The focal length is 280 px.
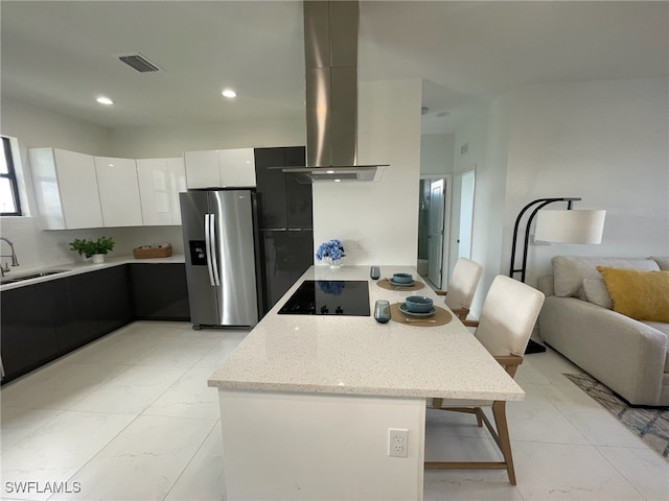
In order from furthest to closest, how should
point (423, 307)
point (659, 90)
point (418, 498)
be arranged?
1. point (659, 90)
2. point (423, 307)
3. point (418, 498)

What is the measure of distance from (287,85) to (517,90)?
232cm

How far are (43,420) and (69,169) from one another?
2.58 m

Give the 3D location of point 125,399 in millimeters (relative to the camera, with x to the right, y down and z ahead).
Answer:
(-1664, 1188, 2215)

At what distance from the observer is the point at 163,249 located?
151 inches

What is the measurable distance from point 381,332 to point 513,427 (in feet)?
4.50

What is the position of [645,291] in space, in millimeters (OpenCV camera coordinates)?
(2558, 340, 2283)

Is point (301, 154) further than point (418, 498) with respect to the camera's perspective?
Yes

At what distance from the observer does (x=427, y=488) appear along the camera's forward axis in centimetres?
146

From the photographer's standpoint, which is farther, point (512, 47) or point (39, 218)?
point (39, 218)

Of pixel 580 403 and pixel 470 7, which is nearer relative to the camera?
pixel 470 7

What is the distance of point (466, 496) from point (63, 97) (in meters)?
4.81

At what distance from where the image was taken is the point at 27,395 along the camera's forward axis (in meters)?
2.26

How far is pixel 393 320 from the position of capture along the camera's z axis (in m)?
1.48

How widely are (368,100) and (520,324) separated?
2337mm

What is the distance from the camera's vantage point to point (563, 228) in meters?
2.37

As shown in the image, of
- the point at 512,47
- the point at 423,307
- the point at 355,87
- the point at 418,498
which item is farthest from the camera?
the point at 512,47

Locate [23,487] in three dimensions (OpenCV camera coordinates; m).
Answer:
(-1.68, 1.28, 1.50)

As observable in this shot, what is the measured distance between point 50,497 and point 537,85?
4.79m

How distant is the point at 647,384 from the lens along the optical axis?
6.32ft

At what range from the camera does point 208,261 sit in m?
3.31

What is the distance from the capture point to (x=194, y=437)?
1.83m

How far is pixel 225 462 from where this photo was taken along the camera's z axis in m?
1.08
